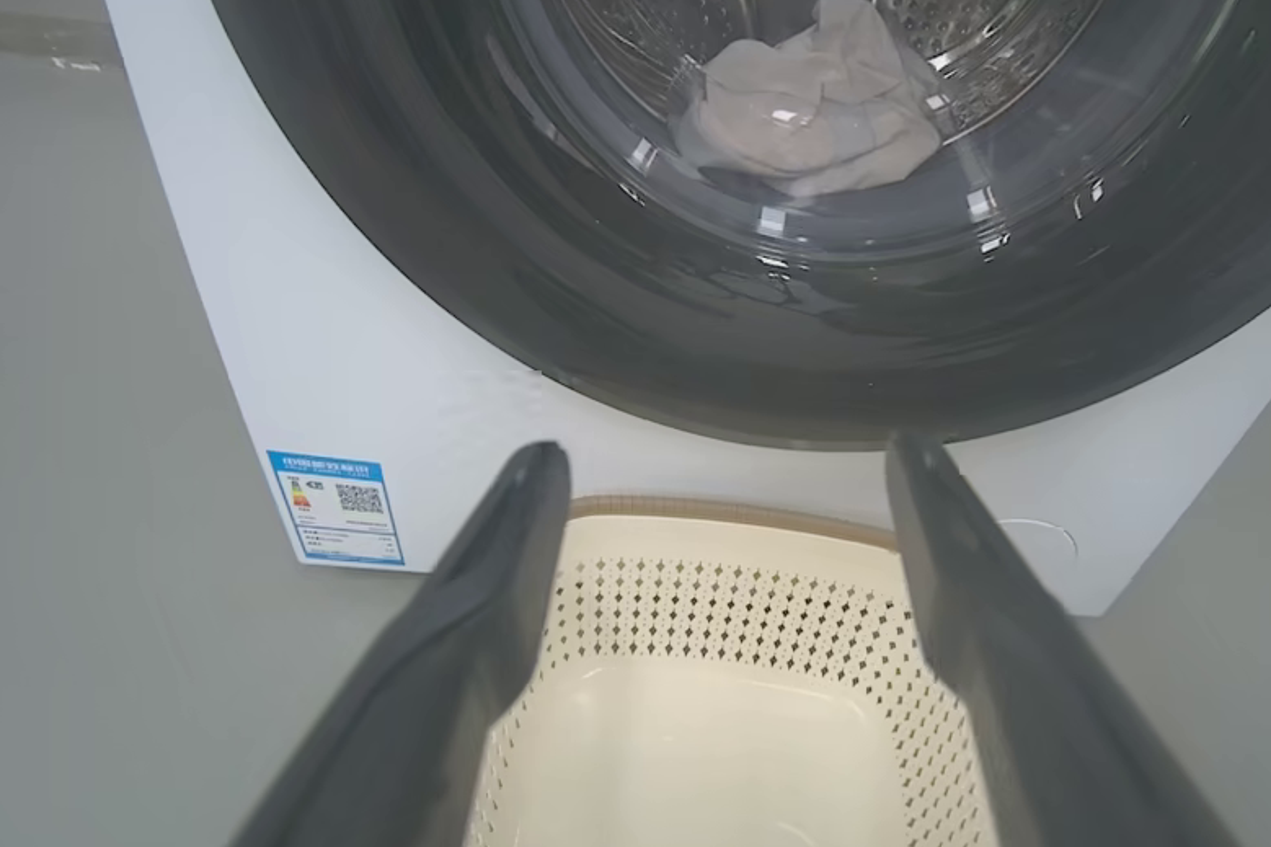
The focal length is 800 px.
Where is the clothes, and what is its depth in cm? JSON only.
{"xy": [814, 113], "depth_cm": 38.2}
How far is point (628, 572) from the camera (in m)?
0.466
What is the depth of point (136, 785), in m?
0.402
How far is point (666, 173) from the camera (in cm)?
35.6
